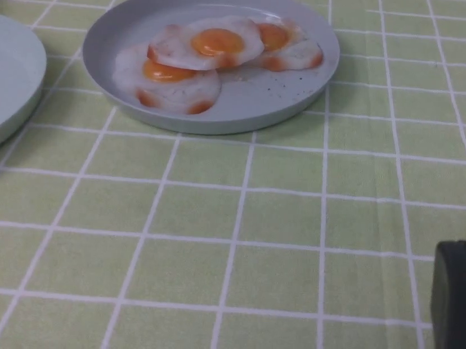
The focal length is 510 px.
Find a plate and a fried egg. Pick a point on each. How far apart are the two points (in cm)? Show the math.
Plate: at (265, 96), depth: about 36.6 cm
Fried egg: at (180, 91), depth: about 35.5 cm
Offset in the image plane: about 5.8 cm
Depth offset = 36.6 - 35.5 = 1.1 cm
Straight-line distance = sqrt(offset in the image plane^2 + depth offset^2) = sqrt(5.8^2 + 1.1^2) = 5.9 cm
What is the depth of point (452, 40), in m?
0.451
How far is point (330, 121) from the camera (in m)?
0.356
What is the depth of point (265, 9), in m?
0.447
